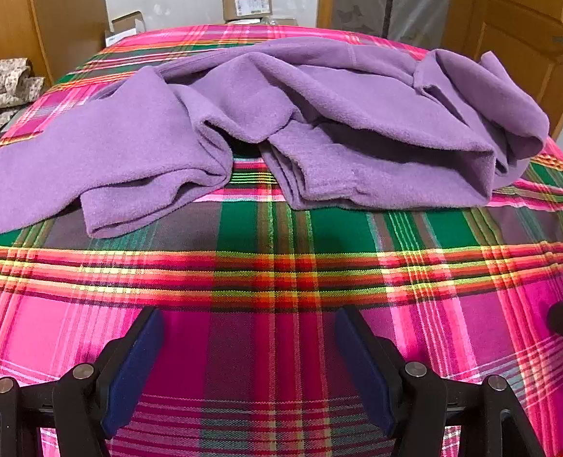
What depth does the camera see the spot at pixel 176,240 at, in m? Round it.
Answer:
0.15 meters
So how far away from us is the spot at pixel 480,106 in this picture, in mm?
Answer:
235 millimeters
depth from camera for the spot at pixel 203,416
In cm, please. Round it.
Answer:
9 centimeters
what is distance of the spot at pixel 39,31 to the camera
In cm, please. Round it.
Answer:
52 centimeters
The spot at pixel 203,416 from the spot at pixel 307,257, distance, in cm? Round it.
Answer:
9 centimeters
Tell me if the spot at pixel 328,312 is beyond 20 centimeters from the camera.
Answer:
No
